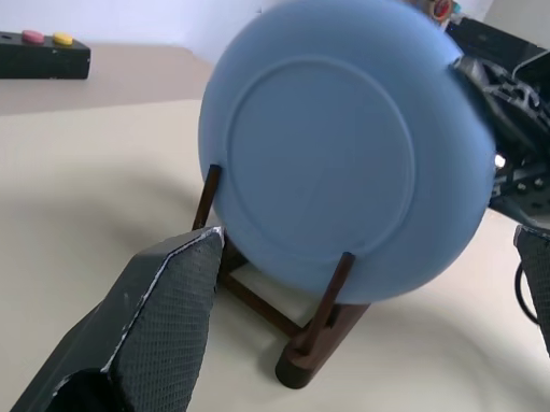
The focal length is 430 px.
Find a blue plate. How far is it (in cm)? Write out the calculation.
Pixel: (314, 183)
Edge pixels: (290, 2), (398, 293)
Apparent size = sqrt((398 - 290)**2 + (293 - 2)**2) = 310 px
Actual size ~ 17.7 cm
Distance = focal length * actual size / apparent size = 430 * 17.7 / 310 = 24.6 cm
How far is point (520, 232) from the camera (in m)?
0.10
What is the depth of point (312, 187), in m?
0.25
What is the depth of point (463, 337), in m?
0.38
